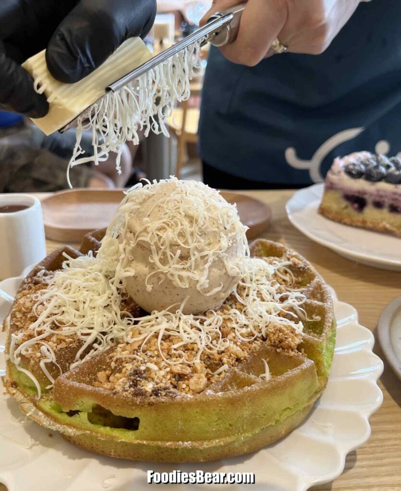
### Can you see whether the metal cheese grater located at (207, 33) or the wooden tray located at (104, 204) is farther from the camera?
wooden tray

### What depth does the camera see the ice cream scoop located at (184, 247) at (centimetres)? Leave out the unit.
34.6

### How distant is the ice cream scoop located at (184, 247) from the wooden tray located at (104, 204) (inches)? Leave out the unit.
10.1

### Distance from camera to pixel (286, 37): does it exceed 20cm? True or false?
True

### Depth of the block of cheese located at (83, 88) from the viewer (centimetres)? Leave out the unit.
34.9

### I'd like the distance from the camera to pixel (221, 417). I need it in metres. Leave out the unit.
0.318

